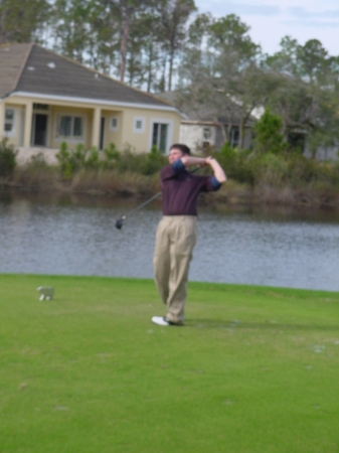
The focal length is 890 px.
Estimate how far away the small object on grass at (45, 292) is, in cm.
1018.0
